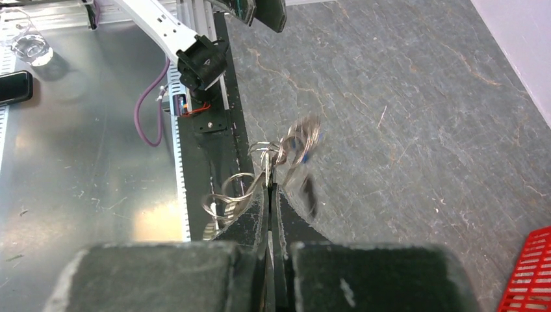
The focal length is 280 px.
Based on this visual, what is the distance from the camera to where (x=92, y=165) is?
564mm

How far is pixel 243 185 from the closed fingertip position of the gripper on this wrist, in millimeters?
425

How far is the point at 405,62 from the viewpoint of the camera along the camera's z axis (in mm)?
705

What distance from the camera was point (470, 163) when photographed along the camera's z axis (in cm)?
61.3

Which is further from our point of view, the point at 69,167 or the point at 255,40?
the point at 255,40

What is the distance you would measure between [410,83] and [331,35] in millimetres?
235

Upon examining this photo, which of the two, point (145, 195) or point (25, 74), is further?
point (25, 74)

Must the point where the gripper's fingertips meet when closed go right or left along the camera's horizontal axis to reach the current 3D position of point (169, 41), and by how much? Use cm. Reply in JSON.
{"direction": "left", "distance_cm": 18.4}

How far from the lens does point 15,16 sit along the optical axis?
2.270ft

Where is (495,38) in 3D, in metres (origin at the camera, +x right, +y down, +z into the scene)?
(0.600, -0.320, 0.752)

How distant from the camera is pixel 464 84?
2.260 feet

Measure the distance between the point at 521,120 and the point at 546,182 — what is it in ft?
0.499

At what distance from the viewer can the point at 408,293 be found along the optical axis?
0.030m

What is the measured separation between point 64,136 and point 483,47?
103.8cm

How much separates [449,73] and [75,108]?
0.890m

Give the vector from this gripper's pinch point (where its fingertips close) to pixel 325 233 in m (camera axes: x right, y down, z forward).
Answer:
(0.101, 0.131, 0.393)

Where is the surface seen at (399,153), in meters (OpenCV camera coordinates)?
(0.273, -0.006, 0.611)

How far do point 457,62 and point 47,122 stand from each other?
97.9 cm

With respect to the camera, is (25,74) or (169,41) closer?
(169,41)

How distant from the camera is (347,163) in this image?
59.7 cm

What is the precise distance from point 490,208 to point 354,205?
0.289 m

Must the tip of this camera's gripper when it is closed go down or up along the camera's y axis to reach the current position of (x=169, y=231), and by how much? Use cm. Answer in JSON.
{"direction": "down", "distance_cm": 12.4}

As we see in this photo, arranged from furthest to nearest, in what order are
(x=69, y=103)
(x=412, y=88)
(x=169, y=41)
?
1. (x=412, y=88)
2. (x=69, y=103)
3. (x=169, y=41)

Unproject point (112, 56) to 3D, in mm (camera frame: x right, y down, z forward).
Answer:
(-386, -238, 664)

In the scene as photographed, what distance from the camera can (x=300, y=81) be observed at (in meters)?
0.667

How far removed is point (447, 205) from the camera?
1.886 ft

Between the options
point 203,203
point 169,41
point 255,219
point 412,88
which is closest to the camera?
point 255,219
